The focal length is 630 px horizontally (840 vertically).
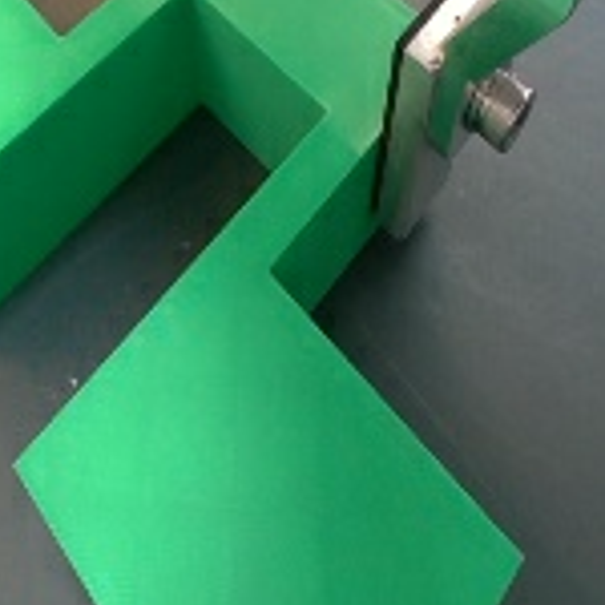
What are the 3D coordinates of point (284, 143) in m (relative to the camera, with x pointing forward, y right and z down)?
(0.159, -0.005, -0.031)

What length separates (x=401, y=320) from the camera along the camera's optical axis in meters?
0.14

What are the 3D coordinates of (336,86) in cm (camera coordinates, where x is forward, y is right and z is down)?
(13.9, 0.8, -3.6)

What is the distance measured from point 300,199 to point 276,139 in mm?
38

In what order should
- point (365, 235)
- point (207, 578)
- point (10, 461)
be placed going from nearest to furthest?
1. point (207, 578)
2. point (10, 461)
3. point (365, 235)

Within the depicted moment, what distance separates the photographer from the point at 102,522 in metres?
0.10

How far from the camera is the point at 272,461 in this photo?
10.8 cm

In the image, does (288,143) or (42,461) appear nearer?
(42,461)

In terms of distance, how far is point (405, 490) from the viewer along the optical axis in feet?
0.35

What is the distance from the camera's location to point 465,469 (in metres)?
0.13

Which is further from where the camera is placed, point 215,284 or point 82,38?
point 82,38

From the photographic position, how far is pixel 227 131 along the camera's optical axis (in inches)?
6.30

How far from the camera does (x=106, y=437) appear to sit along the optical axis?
0.357 ft

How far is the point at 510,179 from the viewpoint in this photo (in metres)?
0.15

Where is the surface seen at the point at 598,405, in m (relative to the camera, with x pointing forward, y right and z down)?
(0.132, 0.059, 0.015)

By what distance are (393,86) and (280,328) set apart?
43 mm

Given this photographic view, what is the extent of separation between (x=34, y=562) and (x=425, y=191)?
0.10 meters

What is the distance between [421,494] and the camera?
0.11m

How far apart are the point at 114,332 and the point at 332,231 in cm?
5.0

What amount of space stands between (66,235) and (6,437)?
37 millimetres

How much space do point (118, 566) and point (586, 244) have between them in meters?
0.11

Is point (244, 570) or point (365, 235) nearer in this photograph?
point (244, 570)

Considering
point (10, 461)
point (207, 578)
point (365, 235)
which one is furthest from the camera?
point (365, 235)
